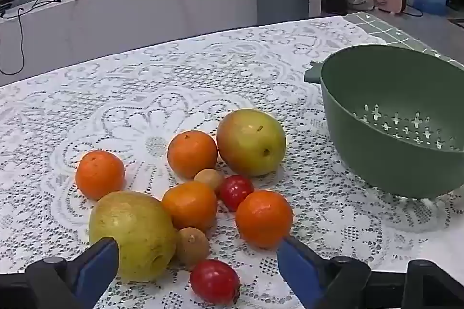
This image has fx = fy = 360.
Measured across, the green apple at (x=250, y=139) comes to 6.2 cm.
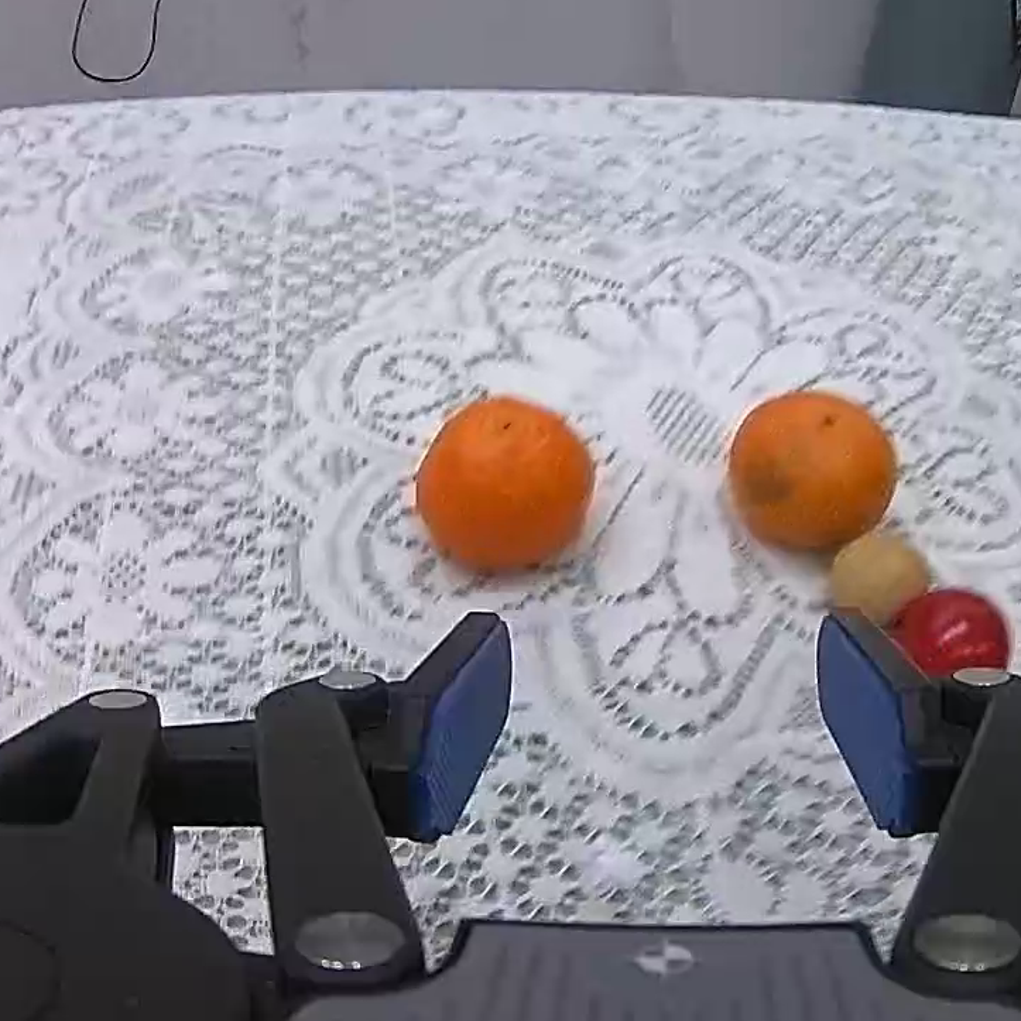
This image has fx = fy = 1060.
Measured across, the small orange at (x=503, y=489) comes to 4.4 cm.
